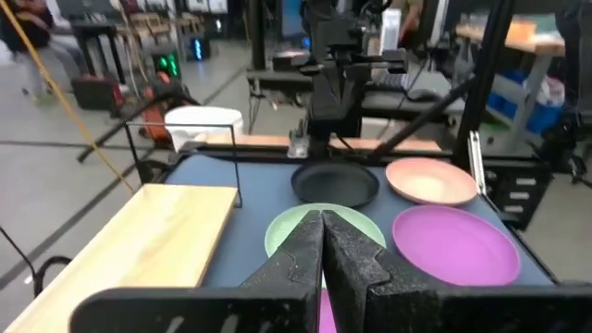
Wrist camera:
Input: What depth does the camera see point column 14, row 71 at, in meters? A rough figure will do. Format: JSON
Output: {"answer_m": 3.55}
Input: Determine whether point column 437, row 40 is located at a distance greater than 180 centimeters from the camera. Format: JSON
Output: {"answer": true}
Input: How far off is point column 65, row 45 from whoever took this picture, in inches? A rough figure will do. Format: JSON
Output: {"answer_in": 100}
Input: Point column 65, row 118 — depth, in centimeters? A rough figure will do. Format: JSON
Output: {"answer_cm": 243}
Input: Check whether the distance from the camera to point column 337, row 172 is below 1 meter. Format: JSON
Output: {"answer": true}
